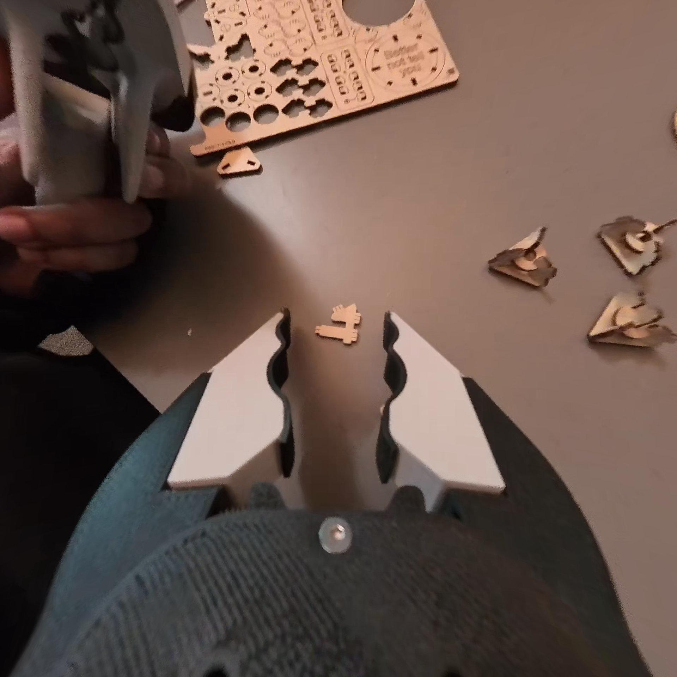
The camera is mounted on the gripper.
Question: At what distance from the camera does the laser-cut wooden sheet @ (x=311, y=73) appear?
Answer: 19.9 cm

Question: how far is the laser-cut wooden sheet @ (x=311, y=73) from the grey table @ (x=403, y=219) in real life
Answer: 12.9 cm

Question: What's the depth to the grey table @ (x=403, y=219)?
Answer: 17.6 cm

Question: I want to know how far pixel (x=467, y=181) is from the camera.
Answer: 17.7 cm

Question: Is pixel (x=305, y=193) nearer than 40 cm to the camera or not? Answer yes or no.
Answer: yes

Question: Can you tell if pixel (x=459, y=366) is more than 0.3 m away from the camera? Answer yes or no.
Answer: no

